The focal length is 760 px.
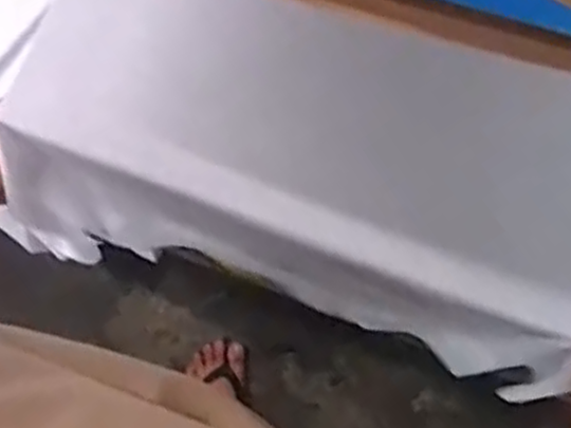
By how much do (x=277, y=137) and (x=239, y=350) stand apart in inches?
33.68

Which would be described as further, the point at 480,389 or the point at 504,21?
the point at 480,389

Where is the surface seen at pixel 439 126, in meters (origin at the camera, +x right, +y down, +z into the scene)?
(0.108, -0.062, 0.521)

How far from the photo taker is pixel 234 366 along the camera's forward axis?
135.3 cm

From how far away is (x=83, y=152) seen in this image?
0.550 m

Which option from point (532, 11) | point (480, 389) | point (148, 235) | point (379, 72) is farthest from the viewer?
point (480, 389)

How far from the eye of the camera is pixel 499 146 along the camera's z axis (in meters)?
0.510

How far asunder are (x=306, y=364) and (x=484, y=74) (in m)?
0.995

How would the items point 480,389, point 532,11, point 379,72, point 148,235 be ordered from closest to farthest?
point 532,11
point 379,72
point 148,235
point 480,389

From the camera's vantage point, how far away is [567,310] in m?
0.474

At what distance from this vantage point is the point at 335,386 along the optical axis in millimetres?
1415

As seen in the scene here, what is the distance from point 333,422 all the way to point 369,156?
967mm

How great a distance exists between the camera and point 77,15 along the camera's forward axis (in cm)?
54.7

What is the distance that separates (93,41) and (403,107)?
22.3 centimetres

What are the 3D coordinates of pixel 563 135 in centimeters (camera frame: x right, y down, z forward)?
(19.0, -5.3, 49.7)

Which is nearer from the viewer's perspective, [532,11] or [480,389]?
[532,11]

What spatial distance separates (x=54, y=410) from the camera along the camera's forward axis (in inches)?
11.81

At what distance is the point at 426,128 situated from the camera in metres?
0.524

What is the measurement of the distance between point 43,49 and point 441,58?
10.94 inches

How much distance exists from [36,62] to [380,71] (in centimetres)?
23.9

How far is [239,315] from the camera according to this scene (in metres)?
1.435

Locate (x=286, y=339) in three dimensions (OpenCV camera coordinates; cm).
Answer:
(0.5, 23.3, 143.0)
